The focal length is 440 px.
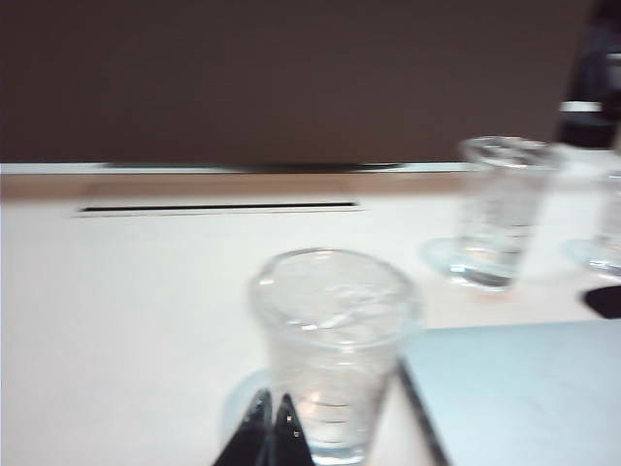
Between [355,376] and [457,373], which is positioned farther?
[457,373]

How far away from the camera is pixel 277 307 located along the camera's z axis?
225 millimetres

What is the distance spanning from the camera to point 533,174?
40.2 centimetres

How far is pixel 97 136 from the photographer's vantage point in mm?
674

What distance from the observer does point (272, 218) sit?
1.978 feet

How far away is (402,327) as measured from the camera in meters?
0.223

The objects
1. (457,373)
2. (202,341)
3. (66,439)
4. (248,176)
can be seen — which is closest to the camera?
(66,439)

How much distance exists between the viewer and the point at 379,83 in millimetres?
707

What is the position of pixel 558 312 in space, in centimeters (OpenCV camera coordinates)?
(24.5, 8.0, 45.4)

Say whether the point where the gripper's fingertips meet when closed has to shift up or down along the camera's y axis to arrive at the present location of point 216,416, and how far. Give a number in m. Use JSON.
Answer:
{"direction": "down", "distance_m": 0.091}

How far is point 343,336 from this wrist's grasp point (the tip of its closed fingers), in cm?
12.0

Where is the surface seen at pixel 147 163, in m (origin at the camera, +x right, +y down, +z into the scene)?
(-0.274, -0.113, 0.709)

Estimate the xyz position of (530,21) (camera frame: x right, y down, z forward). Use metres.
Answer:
(0.335, -0.336, 0.700)

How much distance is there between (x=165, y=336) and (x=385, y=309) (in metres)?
0.233

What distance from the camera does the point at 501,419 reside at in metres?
0.300

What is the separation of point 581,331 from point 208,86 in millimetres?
573

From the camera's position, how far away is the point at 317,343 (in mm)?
208

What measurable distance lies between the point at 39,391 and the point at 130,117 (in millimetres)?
458

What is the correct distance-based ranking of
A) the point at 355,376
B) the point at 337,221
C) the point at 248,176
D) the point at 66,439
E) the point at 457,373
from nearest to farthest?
the point at 355,376
the point at 66,439
the point at 457,373
the point at 337,221
the point at 248,176

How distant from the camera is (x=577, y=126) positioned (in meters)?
1.045

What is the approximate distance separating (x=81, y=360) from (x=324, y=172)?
51.5cm

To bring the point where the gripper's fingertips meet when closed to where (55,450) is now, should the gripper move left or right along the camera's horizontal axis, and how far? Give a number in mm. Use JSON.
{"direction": "left", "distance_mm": 159}

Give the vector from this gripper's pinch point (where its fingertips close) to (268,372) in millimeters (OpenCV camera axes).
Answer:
(-31, 73, 259)

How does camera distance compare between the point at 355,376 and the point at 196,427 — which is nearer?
the point at 355,376

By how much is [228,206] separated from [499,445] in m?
0.459

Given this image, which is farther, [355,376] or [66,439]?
[66,439]

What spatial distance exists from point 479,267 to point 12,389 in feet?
1.410
